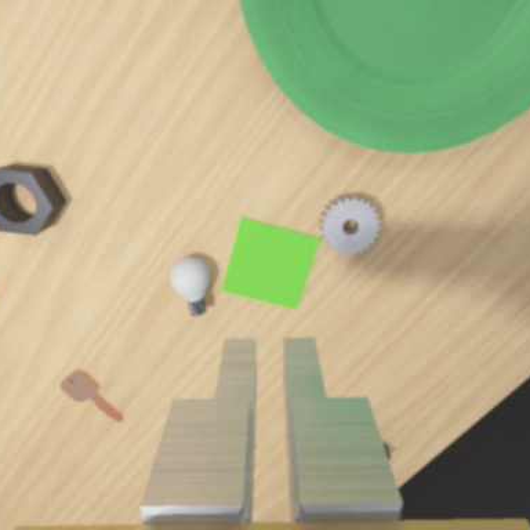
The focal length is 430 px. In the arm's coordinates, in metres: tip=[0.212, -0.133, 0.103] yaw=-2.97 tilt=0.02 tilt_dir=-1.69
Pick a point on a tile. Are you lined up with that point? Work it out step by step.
Tile: at (269, 264)
Spot straight below the gripper: (267, 246)
Error right in the picture ≈ 0.001 m
Error up in the picture ≈ -0.012 m
Picture right, in the arm's axes = (cos(yaw), sin(yaw)) = (cos(-2.97), sin(-2.97)) = (-0.985, -0.171)
Picture up, in the arm's axes = (-sin(yaw), cos(yaw)) = (0.171, -0.985)
Move = error right · picture right + error up · picture up = 0.001 · (-0.985, -0.171) + (-0.012) · (0.171, -0.985) = (-0.003, 0.012) m
Target = tip + move = (0.212, -0.133) + (-0.003, 0.012) = (0.209, -0.121) m
Length of the move = √((-0.003)² + 0.012²) = 0.012 m
Lined up (within 0.02 m)? 0.012 < 0.02, so yes
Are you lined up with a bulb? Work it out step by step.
Bulb: at (191, 283)
Spot straight below the gripper: (267, 246)
Error right in the picture ≈ -0.049 m
Error up in the picture ≈ -0.017 m
Picture right, in the arm's axes = (cos(yaw), sin(yaw)) = (cos(-2.97), sin(-2.97)) = (-0.985, -0.171)
Picture up, in the arm's axes = (-sin(yaw), cos(yaw)) = (0.171, -0.985)
Move = error right · picture right + error up · picture up = -0.049 · (-0.985, -0.171) + (-0.017) · (0.171, -0.985) = (0.045, 0.025) m
Target = tip + move = (0.212, -0.133) + (0.045, 0.025) = (0.257, -0.108) m
Length of the move = √(0.045² + 0.025²) = 0.051 m
Lined up (within 0.02 m)? 0.051 ≥ 0.02, so no
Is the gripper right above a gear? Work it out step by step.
Gear: at (356, 231)
Spot straight below the gripper: (267, 246)
Error right in the picture ≈ 0.057 m
Error up in the picture ≈ 0.013 m
Picture right, in the arm's axes = (cos(yaw), sin(yaw)) = (cos(-2.97), sin(-2.97)) = (-0.985, -0.171)
Picture up, in the arm's axes = (-sin(yaw), cos(yaw)) = (0.171, -0.985)
Move = error right · picture right + error up · picture up = 0.057 · (-0.985, -0.171) + 0.013 · (0.171, -0.985) = (-0.054, -0.023) m
Target = tip + move = (0.212, -0.133) + (-0.054, -0.023) = (0.158, -0.156) m
Length of the move = √((-0.054)² + (-0.023)²) = 0.059 m
Lined up (within 0.02 m)? 0.059 ≥ 0.02, so no
